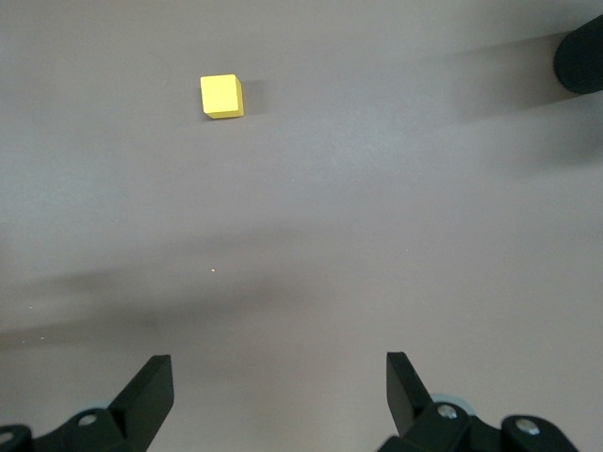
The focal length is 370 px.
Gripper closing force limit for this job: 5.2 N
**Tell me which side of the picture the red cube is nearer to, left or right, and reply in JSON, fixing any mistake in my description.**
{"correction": "the cube is yellow, not red", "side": "left"}

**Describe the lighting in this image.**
The lighting is soft and somewhat dim, with blurry shadows and a faint sheen on the surface.

**Could you tell me how far apart the block @ column 221, row 96 and the spot at pixel column 192, row 261 really are? Report lengths in inches.**
10.2 inches

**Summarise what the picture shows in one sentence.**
A small yellow cube sits on a plain grey surface, with two black gripper fingers at the bottom edge and part of a dark rounded object at the upper right.

**i need the depth for the spot at pixel column 23, row 253
Report lengths in inches.**
23.2 inches

**depth of the spot at pixel column 239, row 308
Report lengths in inches.**
23.5 inches

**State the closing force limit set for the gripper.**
5.2 N

**depth of the spot at pixel column 276, row 241 relative to the block @ column 221, row 96, how much more
Report lengths in inches.**
3.1 inches

